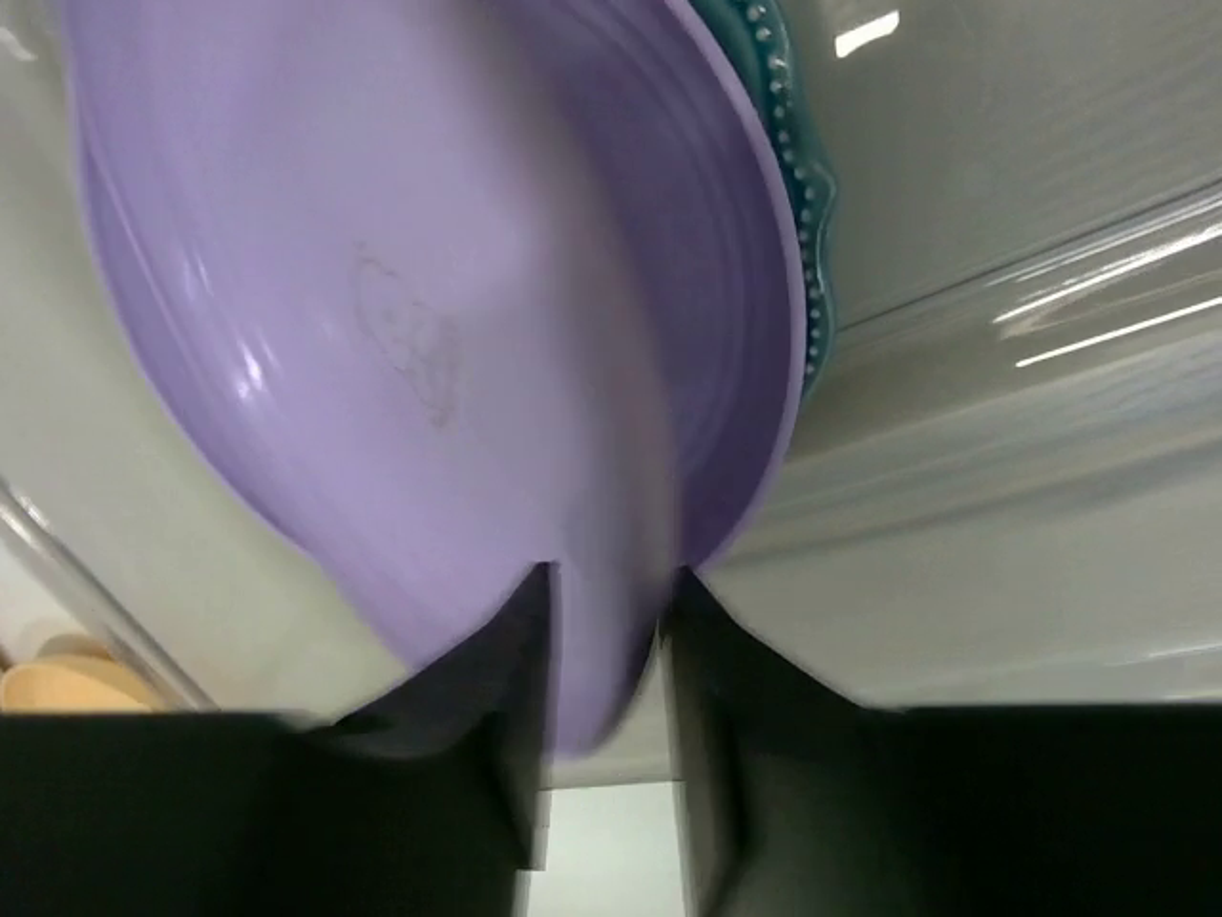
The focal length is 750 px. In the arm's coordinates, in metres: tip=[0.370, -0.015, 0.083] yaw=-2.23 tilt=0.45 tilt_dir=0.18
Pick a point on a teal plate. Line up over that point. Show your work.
Teal plate: at (749, 29)
Where the gripper would land: (617, 565)
Gap right in the picture: about 0.010 m
Gap up in the picture: about 0.092 m
Picture right, in the arm's axes = (cos(yaw), sin(yaw)) = (cos(-2.23), sin(-2.23)) = (-0.612, -0.790)
Picture up, in the arm's axes = (-sin(yaw), cos(yaw)) = (0.790, -0.612)
Move = gap right * picture right + gap up * picture up = 0.010 * (-0.612, -0.790) + 0.092 * (0.790, -0.612) = (0.067, -0.064) m
Goal = tip + move = (0.370, -0.015) + (0.067, -0.064) = (0.437, -0.079) m
Distance to move = sqrt(0.067^2 + (-0.064)^2) = 0.093 m
Lined up before the move (within 0.02 m)? 0.093 >= 0.02, so no
